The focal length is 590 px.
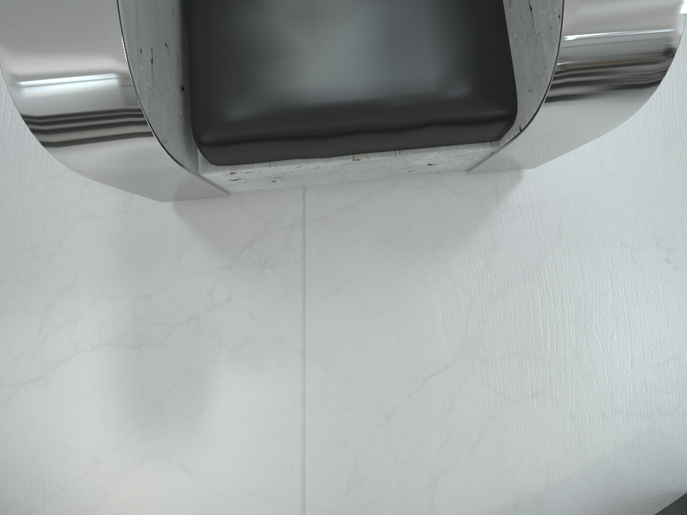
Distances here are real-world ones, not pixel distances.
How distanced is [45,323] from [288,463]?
0.62 m

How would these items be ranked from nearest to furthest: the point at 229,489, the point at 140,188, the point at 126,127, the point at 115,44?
the point at 115,44 < the point at 126,127 < the point at 140,188 < the point at 229,489

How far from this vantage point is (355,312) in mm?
1328

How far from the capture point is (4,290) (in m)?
1.33

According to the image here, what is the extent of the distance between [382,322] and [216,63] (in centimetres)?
68

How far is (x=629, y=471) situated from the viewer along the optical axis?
51.9 inches

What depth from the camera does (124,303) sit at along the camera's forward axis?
1329 mm

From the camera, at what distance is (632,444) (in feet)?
4.33

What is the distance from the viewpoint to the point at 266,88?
0.90m

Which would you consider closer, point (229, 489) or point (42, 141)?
point (42, 141)

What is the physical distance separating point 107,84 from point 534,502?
1.20 meters

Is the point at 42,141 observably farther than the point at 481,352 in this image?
No

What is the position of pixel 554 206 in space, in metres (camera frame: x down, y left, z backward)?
(-0.08, -0.47, -1.33)

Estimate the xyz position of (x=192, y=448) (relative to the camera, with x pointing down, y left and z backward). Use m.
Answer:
(0.46, 0.33, -1.32)

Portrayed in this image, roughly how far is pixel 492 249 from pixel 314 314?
16.7 inches

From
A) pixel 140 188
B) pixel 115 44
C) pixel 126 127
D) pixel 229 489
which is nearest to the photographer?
pixel 115 44

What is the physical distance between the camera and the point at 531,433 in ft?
4.33

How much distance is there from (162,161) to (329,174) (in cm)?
38

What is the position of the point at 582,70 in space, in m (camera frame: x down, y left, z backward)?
(-0.21, -0.30, -0.75)

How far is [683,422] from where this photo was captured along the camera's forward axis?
1320 millimetres

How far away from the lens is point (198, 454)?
1.32 meters

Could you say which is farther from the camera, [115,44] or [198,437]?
[198,437]

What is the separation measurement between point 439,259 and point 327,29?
60 cm
